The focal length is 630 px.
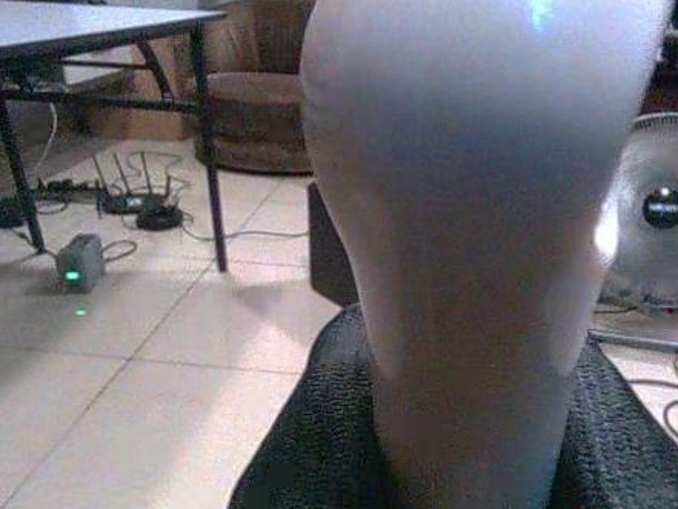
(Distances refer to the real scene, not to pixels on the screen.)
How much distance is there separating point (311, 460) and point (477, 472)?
0.016 metres

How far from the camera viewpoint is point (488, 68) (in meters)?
0.061

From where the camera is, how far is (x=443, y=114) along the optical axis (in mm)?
62

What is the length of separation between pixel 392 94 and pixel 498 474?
3.9cm

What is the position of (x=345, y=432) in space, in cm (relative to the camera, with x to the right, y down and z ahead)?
(0.1, 1.8, 6.3)

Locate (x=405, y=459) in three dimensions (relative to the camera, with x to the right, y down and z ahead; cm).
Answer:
(0.6, 2.0, 5.9)

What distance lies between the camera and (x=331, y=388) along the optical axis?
67mm

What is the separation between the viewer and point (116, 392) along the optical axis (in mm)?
1195

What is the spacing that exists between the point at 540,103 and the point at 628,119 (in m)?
0.012

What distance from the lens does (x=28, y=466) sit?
1.028 meters

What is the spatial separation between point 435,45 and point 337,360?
3.5 cm

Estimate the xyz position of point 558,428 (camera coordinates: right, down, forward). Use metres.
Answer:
(0.021, 0.017, 0.058)

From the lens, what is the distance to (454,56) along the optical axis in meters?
0.062

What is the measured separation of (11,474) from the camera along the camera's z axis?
1.012 m

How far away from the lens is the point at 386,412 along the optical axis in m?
0.060

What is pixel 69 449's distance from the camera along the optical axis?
1.059 m
